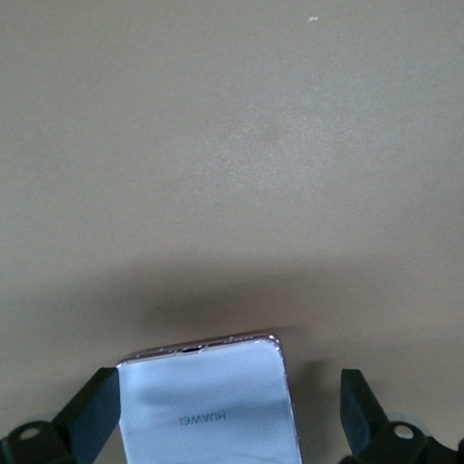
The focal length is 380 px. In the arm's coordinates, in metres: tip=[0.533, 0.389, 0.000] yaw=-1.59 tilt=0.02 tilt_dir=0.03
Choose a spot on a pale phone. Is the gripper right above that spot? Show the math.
Pale phone: pixel (207, 401)
Where the gripper would land: (230, 377)
Gap right in the picture: about -0.009 m
Gap up in the picture: about -0.004 m
Picture right, in the arm's axes = (cos(yaw), sin(yaw)) = (cos(-1.59), sin(-1.59)) = (-0.019, -1.000)
Picture up, in the arm's axes = (-sin(yaw), cos(yaw)) = (1.000, -0.019)
Move = gap right * picture right + gap up * picture up = -0.009 * (-0.019, -1.000) + (-0.004) * (1.000, -0.019) = (-0.004, 0.009) m
New position = tip + move = (0.533, 0.389) + (-0.004, 0.009) = (0.529, 0.398) m
Length of the move = sqrt((-0.004)^2 + 0.009^2) = 0.010 m
Lined up (within 0.02 m)? 0.010 < 0.02, so yes
